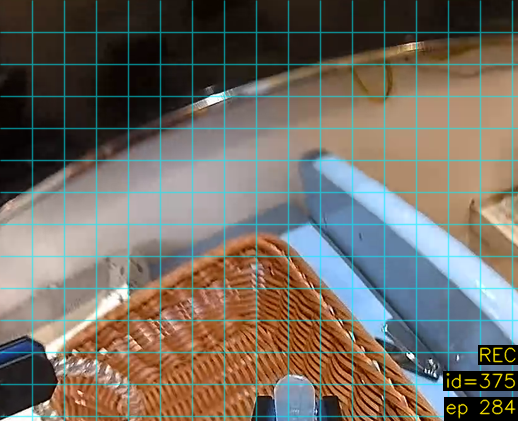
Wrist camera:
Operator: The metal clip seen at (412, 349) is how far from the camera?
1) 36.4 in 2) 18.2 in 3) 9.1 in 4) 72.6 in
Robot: 3
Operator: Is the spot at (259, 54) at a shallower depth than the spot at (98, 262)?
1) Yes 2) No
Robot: 1
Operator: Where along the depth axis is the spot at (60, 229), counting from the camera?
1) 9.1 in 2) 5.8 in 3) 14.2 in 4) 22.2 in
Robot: 3
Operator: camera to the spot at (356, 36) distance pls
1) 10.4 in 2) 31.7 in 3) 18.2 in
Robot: 1
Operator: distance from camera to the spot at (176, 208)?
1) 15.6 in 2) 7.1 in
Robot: 1
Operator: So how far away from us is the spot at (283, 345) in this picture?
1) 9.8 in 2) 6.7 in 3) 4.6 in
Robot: 1
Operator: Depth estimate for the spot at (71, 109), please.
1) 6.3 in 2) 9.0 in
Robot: 2
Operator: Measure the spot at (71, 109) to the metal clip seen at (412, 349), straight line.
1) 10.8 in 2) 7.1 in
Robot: 1
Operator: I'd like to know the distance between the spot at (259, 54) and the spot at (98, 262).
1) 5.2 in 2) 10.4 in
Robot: 2
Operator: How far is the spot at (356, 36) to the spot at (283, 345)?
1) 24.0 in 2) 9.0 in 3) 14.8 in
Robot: 2
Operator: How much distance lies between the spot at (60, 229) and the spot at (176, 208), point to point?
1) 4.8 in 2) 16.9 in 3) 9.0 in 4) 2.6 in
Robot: 1
